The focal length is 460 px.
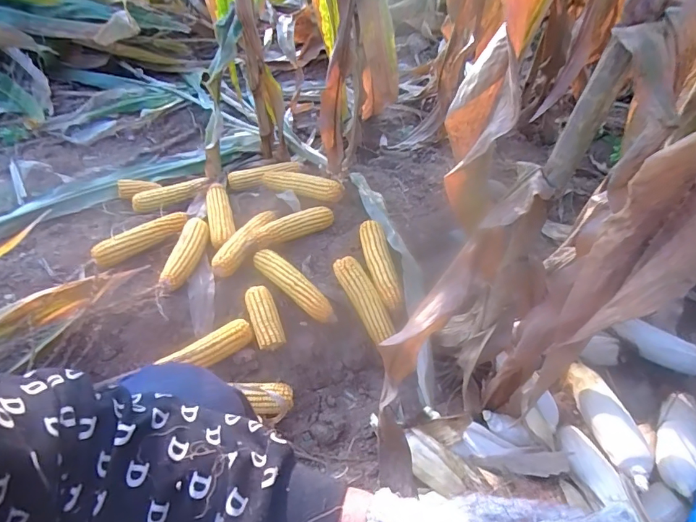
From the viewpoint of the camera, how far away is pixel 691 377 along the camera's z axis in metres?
0.886

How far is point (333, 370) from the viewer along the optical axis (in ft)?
2.936

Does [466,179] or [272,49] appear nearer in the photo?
[466,179]

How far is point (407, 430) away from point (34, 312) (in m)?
0.722

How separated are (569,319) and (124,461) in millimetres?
465

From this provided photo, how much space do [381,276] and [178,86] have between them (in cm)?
98.8

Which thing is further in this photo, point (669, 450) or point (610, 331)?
point (610, 331)

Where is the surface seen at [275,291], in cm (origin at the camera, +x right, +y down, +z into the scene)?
(-15.0, 6.3, 94.0)

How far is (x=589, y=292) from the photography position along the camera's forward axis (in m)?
0.474

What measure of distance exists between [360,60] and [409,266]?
1.672 ft

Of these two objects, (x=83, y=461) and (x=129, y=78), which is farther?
(x=129, y=78)

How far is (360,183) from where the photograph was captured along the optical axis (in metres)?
1.123

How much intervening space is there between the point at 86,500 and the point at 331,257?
784mm

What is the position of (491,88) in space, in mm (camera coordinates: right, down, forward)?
(146, -176, 464)

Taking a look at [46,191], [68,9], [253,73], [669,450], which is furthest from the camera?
[68,9]

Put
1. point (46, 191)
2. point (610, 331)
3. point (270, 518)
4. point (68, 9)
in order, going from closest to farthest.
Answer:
point (270, 518), point (610, 331), point (46, 191), point (68, 9)

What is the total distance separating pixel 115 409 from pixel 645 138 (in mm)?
453

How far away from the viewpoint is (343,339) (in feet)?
2.958

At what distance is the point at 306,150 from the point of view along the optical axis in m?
1.275

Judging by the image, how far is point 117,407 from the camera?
11.04 inches

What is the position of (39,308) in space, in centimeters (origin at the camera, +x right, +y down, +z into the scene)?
(-58.2, 8.9, 85.8)

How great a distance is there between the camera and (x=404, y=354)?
635 millimetres

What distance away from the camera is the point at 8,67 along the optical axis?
56.27 inches
